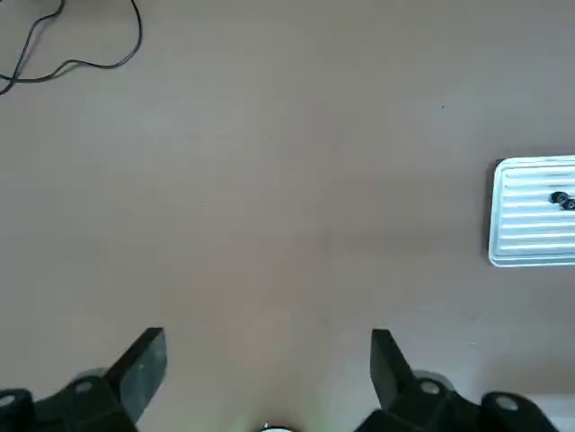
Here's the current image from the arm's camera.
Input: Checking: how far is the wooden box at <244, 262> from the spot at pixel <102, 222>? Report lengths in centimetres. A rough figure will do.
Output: This image doesn't seem to have a wooden box in it.
